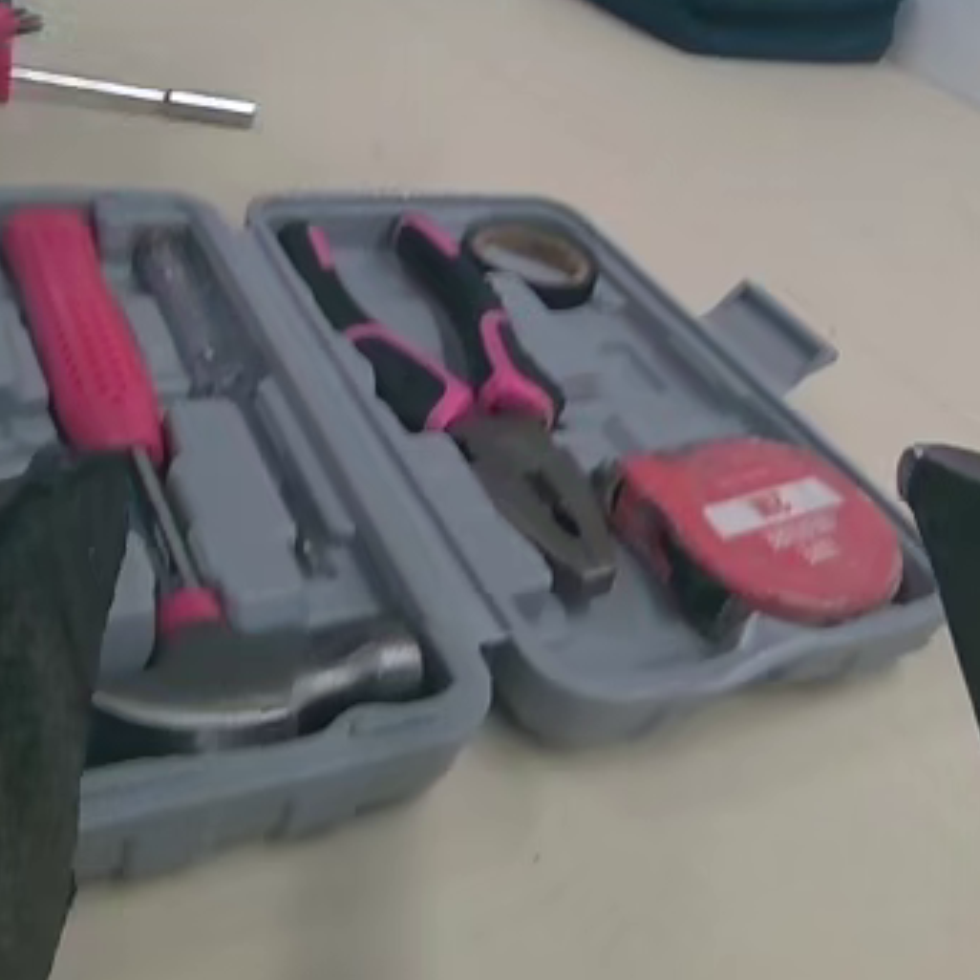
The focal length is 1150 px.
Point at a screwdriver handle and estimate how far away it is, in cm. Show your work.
Position in the image: (104, 394)
Edges: (38, 355), (128, 326)
Apparent size = √((128 - 38)² + (355 - 326)²) = 95 px
Real size ≈ 2.2 cm
Distance from the camera = focal length · real size / apparent size = 1150 · 2.2 / 95 = 26.6 cm
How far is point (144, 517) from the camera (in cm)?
24.1
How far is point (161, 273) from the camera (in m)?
0.32
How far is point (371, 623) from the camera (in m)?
0.23
